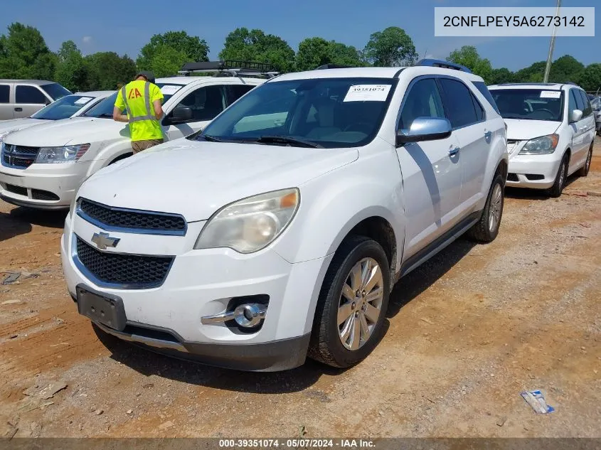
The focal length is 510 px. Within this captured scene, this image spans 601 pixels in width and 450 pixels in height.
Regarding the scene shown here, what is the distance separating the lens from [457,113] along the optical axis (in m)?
4.55

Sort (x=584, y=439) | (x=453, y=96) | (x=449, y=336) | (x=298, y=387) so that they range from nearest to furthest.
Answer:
(x=584, y=439)
(x=298, y=387)
(x=449, y=336)
(x=453, y=96)

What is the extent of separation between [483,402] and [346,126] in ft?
6.39

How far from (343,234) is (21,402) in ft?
6.54

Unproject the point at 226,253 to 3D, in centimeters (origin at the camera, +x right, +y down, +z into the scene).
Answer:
(-36, 14, 247)

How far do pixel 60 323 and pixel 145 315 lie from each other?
1574 millimetres

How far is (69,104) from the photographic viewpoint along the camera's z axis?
9.55 m

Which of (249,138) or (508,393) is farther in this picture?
(249,138)

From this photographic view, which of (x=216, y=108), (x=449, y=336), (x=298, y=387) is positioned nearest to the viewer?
(x=298, y=387)

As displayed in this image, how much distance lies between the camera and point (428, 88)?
4152mm

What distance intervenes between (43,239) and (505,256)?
5.16 metres

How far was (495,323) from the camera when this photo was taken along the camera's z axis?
3756 mm

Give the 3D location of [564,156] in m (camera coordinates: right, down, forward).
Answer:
(4.15, -1.08, 8.07)

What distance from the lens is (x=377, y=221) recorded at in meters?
3.17

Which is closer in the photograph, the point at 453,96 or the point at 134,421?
the point at 134,421

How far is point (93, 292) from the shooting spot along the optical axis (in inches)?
107

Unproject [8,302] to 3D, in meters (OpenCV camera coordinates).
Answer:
(-2.36, 0.63, 4.16)

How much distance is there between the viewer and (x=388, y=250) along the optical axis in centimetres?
337

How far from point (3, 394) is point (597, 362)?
11.6ft

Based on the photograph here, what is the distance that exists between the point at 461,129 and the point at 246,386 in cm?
287

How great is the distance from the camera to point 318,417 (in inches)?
106

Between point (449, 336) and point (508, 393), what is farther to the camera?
point (449, 336)

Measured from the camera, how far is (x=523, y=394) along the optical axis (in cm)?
287
